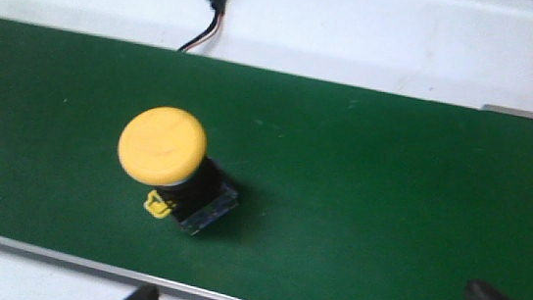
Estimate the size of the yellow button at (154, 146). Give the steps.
True size: about 3.7 cm
Edge pixels: (119, 146), (206, 146)
Size in the image = 206 - 119 = 87 px
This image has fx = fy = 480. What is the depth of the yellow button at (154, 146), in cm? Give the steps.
Depth = focal length * true size / size in the image = 480 * 3.7 / 87 = 20.4 cm
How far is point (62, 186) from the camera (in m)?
0.282
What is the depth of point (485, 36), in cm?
40.3
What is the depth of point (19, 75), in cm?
31.4
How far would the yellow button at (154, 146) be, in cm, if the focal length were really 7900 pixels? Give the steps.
Depth = focal length * true size / size in the image = 7900 * 3.7 / 87 = 336.0 cm
